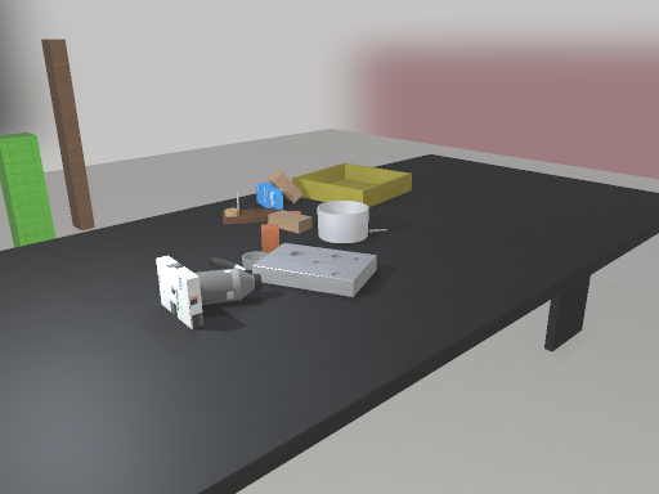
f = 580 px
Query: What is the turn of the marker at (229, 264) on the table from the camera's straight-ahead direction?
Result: Around 54 degrees
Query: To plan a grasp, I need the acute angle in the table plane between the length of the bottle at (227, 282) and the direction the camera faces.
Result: Around 75 degrees
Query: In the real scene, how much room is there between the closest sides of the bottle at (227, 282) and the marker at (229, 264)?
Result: Around 3.6 inches
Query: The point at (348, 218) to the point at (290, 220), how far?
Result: Around 6.8 inches
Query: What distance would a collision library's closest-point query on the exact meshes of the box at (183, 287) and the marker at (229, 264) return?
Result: Around 6.6 inches
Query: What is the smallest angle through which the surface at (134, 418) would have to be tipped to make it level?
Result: Around 0 degrees
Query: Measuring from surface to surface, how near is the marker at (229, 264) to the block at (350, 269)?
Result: Around 0.9 inches
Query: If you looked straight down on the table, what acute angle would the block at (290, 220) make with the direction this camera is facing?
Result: Around 51 degrees
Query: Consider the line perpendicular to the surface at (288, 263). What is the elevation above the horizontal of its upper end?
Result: Around 88 degrees
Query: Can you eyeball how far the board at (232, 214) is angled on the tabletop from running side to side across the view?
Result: Around 12 degrees
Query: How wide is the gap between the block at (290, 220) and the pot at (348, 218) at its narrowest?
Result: Around 1.3 inches
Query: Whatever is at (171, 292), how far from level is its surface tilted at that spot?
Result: Around 90 degrees
